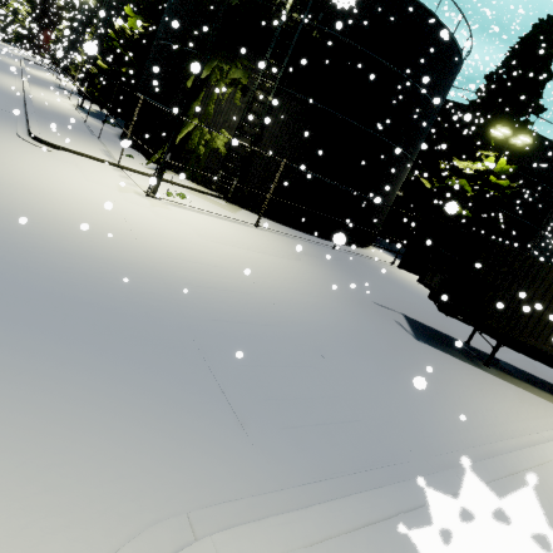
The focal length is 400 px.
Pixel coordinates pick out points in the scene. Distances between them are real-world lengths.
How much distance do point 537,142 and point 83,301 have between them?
34175 millimetres

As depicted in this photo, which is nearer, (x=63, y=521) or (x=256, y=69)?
(x=63, y=521)

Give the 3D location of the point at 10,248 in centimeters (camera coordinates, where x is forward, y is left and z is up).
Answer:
(729, 489, 54)

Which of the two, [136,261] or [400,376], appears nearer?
[136,261]

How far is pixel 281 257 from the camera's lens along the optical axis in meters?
14.9

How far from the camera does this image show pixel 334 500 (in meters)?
4.93

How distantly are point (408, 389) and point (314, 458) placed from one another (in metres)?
4.14

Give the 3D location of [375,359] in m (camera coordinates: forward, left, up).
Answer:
(10.03, -2.38, -1.93)

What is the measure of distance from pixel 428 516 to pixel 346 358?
4.10m

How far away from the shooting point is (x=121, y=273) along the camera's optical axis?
827 centimetres

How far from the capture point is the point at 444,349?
13234 millimetres

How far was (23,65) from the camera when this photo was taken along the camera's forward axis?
39895mm

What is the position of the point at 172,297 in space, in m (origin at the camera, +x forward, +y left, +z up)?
(8.30, 2.14, -0.39)

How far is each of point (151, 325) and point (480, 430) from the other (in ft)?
23.6

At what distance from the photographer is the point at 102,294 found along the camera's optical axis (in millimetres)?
7288

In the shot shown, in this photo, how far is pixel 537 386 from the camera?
13870 millimetres

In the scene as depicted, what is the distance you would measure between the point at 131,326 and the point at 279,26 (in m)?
15.9

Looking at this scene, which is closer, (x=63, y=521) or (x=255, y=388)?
(x=63, y=521)

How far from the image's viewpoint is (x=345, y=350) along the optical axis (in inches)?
383

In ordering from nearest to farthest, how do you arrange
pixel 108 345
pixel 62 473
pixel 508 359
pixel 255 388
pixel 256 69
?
pixel 62 473, pixel 108 345, pixel 255 388, pixel 508 359, pixel 256 69

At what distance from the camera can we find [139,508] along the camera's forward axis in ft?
13.6

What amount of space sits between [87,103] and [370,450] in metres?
37.8

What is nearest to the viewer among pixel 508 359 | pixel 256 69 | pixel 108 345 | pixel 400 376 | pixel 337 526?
pixel 337 526
